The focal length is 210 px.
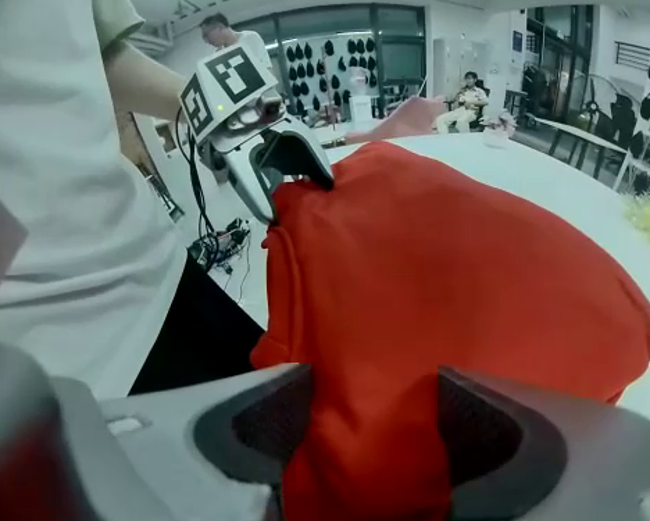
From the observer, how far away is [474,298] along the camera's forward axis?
111 mm

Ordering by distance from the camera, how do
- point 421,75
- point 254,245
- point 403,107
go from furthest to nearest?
1. point 421,75
2. point 254,245
3. point 403,107

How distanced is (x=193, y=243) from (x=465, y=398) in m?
2.060

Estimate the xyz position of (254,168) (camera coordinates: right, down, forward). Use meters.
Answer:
(-0.078, -0.098, 0.220)

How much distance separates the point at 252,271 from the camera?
157.3 cm

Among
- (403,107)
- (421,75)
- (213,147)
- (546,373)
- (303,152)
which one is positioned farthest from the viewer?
(421,75)

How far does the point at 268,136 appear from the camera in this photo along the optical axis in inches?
9.23

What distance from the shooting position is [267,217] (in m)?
0.226

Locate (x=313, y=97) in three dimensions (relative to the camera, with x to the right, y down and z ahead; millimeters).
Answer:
(-337, -2998, 3410)

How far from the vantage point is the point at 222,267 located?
1.662m

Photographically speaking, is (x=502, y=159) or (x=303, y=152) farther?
(x=502, y=159)

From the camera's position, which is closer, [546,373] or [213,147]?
[546,373]

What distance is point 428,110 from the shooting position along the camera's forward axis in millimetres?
1182

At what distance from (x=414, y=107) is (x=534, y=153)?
45.15 inches

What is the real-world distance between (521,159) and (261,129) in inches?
19.65

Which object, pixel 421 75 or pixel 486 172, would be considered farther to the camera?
pixel 421 75

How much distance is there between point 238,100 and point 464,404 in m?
0.276

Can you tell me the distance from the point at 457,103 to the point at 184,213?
4.597m

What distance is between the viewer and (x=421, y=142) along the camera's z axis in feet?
1.480

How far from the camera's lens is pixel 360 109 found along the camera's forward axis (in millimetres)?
3072

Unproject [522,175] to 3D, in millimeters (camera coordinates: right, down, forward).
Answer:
(338, -156, 253)

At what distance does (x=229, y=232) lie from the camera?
1864mm

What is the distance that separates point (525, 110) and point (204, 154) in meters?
6.267
